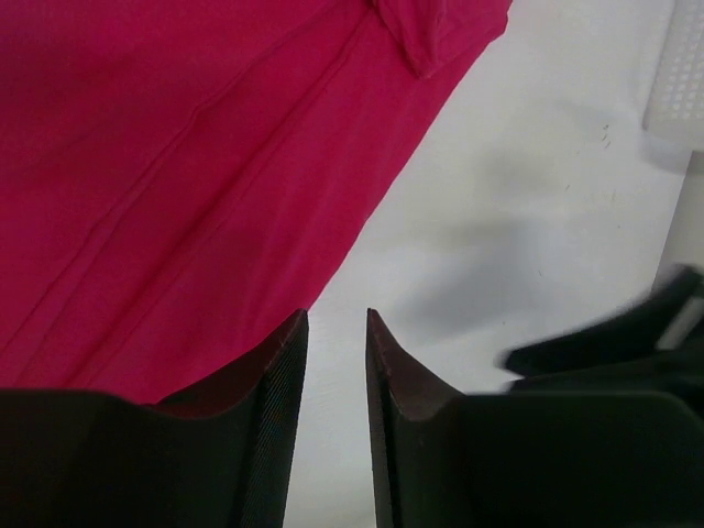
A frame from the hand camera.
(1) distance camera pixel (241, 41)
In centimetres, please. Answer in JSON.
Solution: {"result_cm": 21.8}
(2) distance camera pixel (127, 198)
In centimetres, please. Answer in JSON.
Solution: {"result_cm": 20.6}
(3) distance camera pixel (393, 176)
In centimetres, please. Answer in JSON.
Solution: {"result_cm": 30.3}
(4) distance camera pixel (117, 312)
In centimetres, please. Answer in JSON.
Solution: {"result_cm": 21.5}
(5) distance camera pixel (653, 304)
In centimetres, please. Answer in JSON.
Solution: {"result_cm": 24.6}
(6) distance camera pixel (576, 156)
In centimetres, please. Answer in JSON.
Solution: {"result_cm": 45.0}
